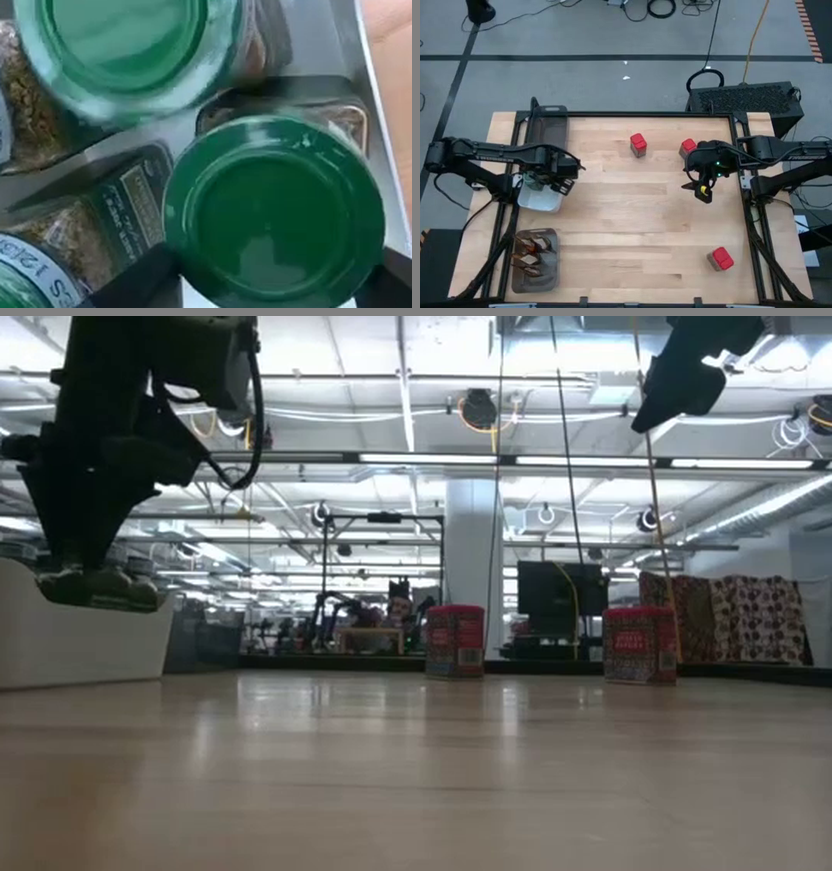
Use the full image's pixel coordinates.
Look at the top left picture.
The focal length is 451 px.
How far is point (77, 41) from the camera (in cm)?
8.1
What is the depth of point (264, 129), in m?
0.082
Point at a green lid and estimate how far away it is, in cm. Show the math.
Location: (191, 258)
Endpoints: (182, 262), (367, 170)
Span in pixels = √((367 - 182)² + (262 - 170)²) = 207 px
Physical span ≈ 4.0 cm
Depth = focal length · physical span / span in pixels = 451 · 4.0 / 207 = 8.7 cm
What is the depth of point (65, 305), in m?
0.114
